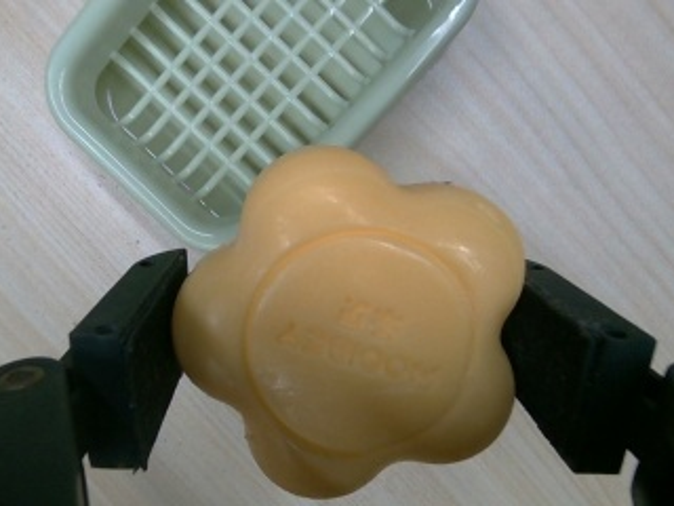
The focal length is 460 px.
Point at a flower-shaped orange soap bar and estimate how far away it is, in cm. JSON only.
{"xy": [342, 310], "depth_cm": 7.1}
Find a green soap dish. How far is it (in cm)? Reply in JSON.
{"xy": [201, 85], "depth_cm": 15.2}
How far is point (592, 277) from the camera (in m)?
0.17
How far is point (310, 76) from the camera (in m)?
0.15
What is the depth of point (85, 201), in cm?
17.4
